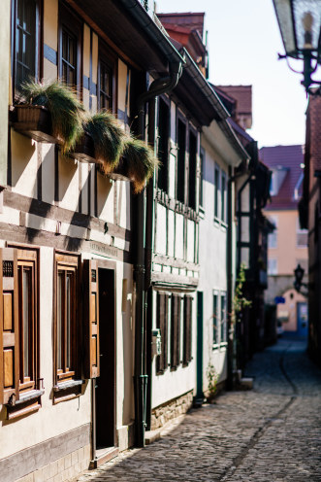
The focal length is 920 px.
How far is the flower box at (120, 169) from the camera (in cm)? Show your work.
Opposite edges: (122, 157), (122, 180)
True size ≈ 27.1 cm
Apparent size = 180 − 157 = 23 px
Depth = focal length × true size / apparent size = 920 × 27.1 / 23 = 1084.0 cm
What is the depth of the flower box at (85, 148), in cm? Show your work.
Opposite edges: (85, 134), (85, 162)
True size ≈ 27.7 cm
Apparent size = 162 − 134 = 28 px
Depth = focal length × true size / apparent size = 920 × 27.7 / 28 = 910.1 cm
